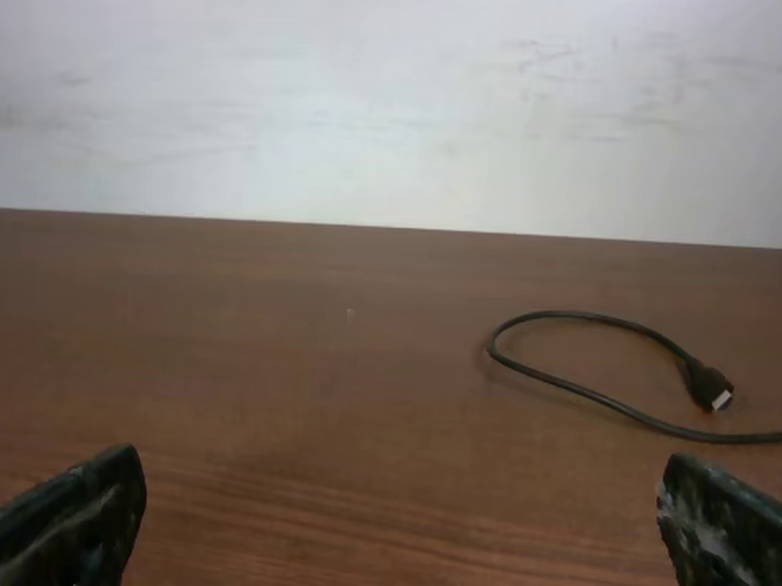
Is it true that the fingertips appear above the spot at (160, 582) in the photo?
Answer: yes
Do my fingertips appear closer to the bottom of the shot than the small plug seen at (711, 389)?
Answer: yes
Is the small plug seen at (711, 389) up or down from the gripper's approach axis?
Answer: down
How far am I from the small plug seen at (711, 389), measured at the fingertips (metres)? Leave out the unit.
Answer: 0.336
